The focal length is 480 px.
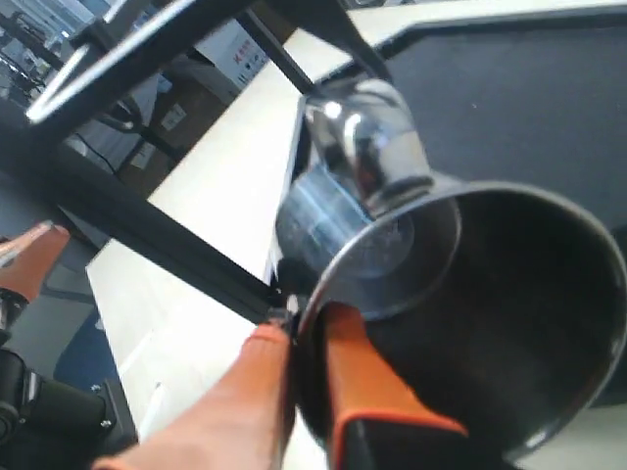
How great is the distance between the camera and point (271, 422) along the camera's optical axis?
0.229 feet

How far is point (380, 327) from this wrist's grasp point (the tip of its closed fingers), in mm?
47

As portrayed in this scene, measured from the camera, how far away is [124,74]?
147 millimetres

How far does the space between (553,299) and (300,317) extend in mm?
76

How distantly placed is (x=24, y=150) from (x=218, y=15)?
0.088 metres

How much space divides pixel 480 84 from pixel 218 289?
18.5cm

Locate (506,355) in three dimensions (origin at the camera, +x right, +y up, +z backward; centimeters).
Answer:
(5.7, -4.2, -14.3)

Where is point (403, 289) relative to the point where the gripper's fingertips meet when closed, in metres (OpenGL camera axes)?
(0.031, 0.007, -0.044)

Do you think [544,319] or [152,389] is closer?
[544,319]

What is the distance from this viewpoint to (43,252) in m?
0.464

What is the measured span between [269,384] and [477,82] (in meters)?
0.248

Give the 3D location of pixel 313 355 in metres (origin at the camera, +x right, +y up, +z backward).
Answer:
(0.000, -0.031, -0.106)

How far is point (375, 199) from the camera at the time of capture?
103 mm

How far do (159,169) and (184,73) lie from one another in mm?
420

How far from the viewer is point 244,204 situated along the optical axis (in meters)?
0.741

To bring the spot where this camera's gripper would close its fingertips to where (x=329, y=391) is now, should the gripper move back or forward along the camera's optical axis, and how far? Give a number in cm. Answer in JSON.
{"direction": "back", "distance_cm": 2.3}

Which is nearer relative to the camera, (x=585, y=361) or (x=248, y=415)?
(x=248, y=415)

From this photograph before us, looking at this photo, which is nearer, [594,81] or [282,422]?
[282,422]

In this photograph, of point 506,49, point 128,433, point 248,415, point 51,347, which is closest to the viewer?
point 248,415

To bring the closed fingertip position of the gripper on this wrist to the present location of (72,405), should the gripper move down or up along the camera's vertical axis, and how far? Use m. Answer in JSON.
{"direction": "down", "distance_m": 0.186}

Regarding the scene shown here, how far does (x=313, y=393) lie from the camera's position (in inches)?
4.22

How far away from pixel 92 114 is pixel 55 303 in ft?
5.708

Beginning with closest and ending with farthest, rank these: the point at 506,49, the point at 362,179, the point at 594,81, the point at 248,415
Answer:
the point at 248,415 < the point at 362,179 < the point at 594,81 < the point at 506,49

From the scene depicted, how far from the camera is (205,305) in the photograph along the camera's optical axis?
2.089 ft

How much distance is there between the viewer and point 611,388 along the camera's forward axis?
0.290 metres

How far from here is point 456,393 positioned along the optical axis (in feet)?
0.470

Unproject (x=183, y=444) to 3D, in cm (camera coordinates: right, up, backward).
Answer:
(-1.7, -3.0, -6.3)
